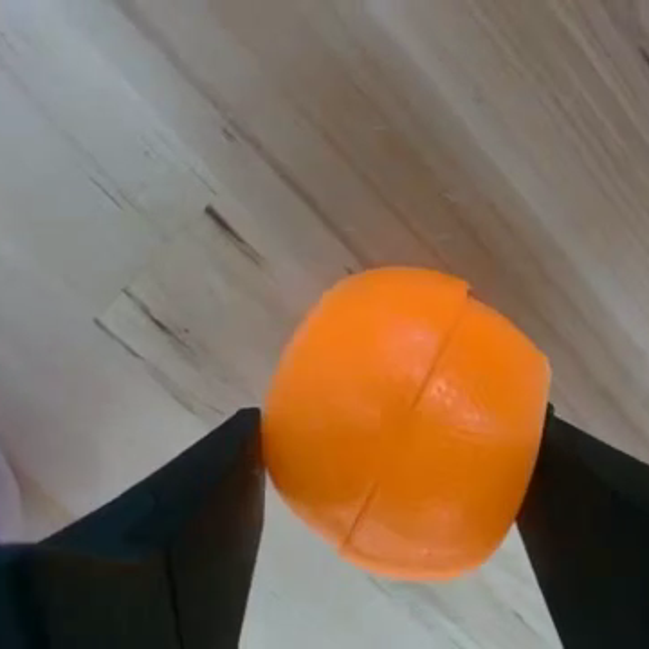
Q1. narrower than 2 cm, the smooth orange toy fruit?
1. Yes 2. No
A1. 2. No

